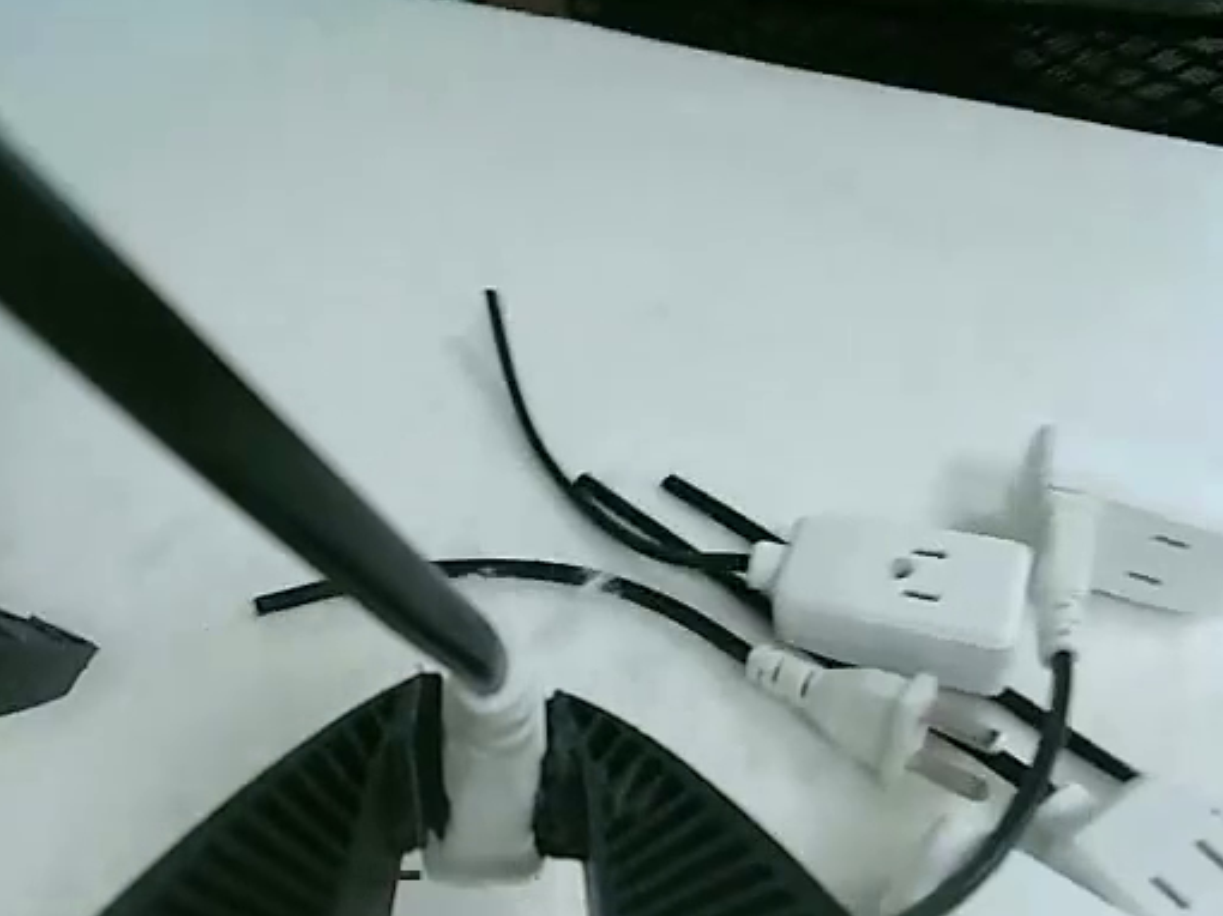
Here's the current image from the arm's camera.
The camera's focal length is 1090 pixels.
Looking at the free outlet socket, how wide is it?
33 mm, roughly.
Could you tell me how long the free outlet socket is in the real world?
It's about 56 mm long.
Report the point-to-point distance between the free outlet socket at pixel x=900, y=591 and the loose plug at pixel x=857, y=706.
Close to 27 mm.
